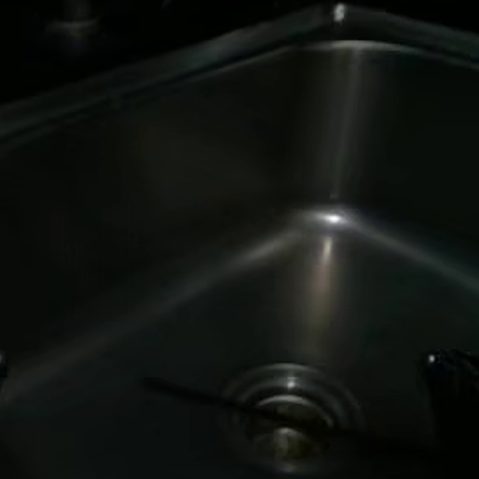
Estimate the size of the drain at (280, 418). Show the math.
Physical size ~ 10.7 cm
Edge pixels: (223, 418), (362, 418)
Apparent size = 362 - 223 = 139 px
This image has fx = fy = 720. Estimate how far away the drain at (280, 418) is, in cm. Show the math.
Depth = focal length * physical size / apparent size = 720 * 10.7 / 139 = 55.4 cm
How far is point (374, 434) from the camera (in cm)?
53.5
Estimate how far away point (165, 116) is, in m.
0.555
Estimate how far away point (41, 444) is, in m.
0.515
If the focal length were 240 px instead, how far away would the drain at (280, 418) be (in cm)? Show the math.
Depth = focal length * physical size / apparent size = 240 * 10.7 / 139 = 18.5 cm
